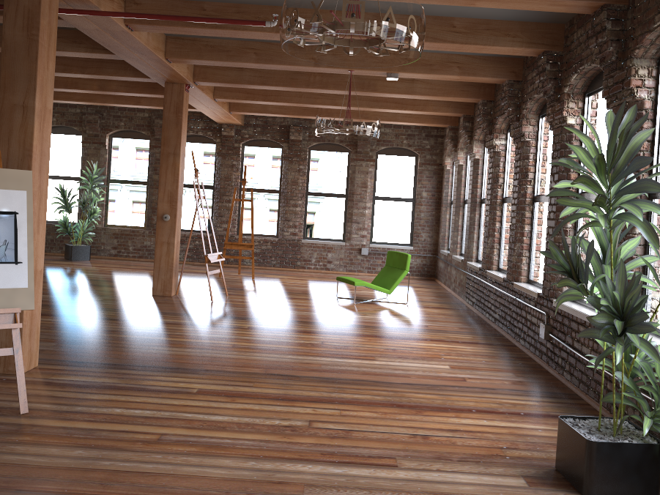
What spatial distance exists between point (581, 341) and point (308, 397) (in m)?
2.41

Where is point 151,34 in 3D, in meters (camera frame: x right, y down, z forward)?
(-2.01, -2.40, 7.22)

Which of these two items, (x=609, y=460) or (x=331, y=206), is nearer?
(x=609, y=460)

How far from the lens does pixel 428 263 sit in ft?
46.6

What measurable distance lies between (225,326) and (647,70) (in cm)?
501

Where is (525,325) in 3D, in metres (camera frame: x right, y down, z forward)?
(2.18, 0.87, 7.23)

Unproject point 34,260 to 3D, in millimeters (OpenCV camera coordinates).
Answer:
(-2320, 98, 5145)

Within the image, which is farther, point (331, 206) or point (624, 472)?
point (331, 206)

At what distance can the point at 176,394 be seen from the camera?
484 centimetres

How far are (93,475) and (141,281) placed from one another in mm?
7778

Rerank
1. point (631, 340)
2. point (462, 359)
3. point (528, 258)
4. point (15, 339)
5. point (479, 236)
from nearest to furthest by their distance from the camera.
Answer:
point (631, 340) → point (15, 339) → point (462, 359) → point (528, 258) → point (479, 236)

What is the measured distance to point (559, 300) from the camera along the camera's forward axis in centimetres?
359

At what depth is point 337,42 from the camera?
12.2ft

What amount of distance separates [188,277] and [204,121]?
3932 mm

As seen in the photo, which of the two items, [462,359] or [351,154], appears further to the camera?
[351,154]

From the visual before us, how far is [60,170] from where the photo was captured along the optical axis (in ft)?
47.4

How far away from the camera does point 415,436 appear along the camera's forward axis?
4263 mm

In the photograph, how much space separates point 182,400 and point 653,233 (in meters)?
3.27

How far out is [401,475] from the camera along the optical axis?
362cm

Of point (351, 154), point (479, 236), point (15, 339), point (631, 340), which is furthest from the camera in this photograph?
point (351, 154)

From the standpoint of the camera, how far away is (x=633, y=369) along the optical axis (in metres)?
3.67

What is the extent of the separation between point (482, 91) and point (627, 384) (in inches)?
252

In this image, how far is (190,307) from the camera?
8616 mm
